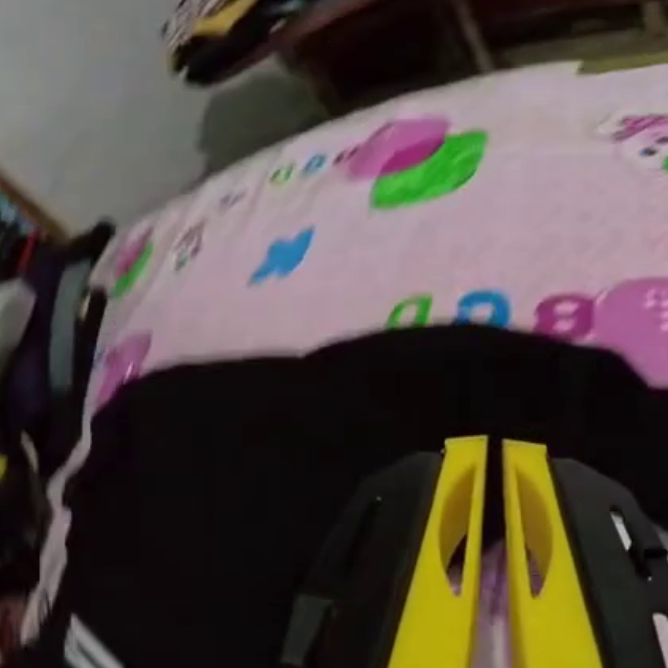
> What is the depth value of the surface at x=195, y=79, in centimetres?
Roughly 150.1 centimetres.
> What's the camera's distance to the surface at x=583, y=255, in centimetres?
The depth is 26.7 centimetres.
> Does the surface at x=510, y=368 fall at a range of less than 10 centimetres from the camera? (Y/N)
N
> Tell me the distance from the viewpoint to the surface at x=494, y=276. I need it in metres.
That's 0.300 metres.
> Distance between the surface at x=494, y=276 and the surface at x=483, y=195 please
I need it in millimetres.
Looks like 100 millimetres.
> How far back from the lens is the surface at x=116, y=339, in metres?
About 0.692 metres.
